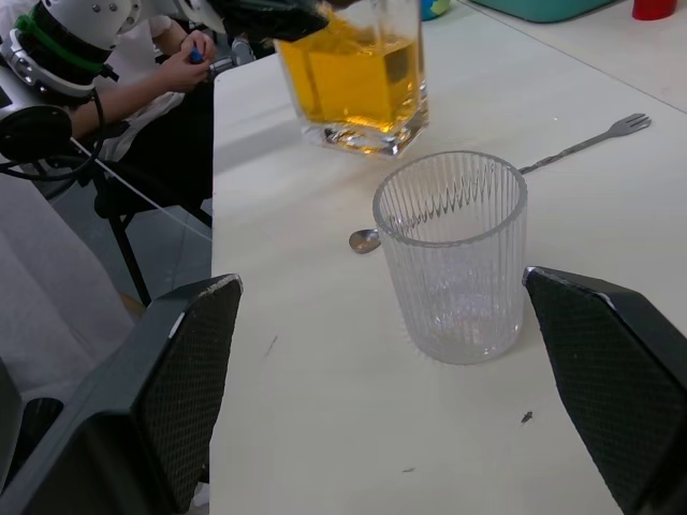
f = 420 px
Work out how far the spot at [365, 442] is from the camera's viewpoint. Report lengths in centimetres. 21.1 centimetres.
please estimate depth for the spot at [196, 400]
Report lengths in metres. 0.074 metres.
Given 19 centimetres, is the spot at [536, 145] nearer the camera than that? No.
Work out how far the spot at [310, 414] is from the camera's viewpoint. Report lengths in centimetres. 22.9 centimetres.
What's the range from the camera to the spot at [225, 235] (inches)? 14.4 inches.
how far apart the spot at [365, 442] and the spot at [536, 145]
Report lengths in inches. 10.6 inches.
